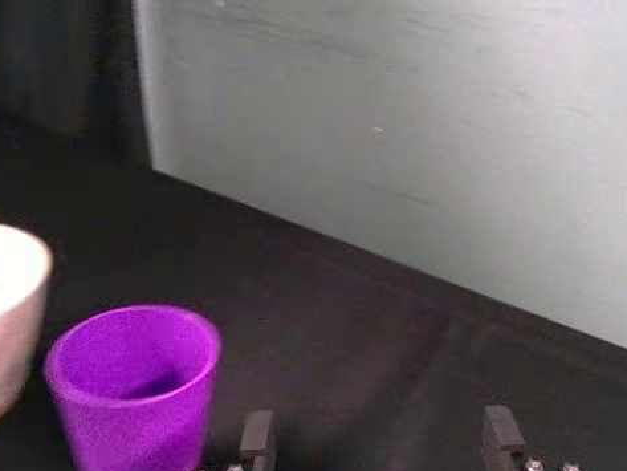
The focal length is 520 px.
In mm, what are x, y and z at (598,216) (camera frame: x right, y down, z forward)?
(364, -24, 646)

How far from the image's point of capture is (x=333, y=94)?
801 mm

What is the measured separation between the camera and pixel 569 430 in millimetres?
322

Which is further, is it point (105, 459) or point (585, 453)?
point (585, 453)

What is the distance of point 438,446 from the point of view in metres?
0.305

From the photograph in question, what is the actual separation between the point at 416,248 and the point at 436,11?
0.342 m

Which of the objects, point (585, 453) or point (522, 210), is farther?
point (522, 210)

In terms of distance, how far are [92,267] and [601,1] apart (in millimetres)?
603

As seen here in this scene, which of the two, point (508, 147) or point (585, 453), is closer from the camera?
point (585, 453)

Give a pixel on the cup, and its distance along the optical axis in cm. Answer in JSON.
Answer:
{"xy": [133, 406], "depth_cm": 19.6}

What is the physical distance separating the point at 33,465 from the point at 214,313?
6.17 inches

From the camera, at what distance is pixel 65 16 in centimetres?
89.4

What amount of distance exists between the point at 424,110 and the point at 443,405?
49.5 cm

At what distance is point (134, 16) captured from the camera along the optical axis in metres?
0.868

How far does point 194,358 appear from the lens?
251mm

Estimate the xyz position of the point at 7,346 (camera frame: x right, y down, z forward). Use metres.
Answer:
(-0.147, 0.053, 0.257)

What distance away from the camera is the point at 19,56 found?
2.907 feet

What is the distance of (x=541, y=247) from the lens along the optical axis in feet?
2.296
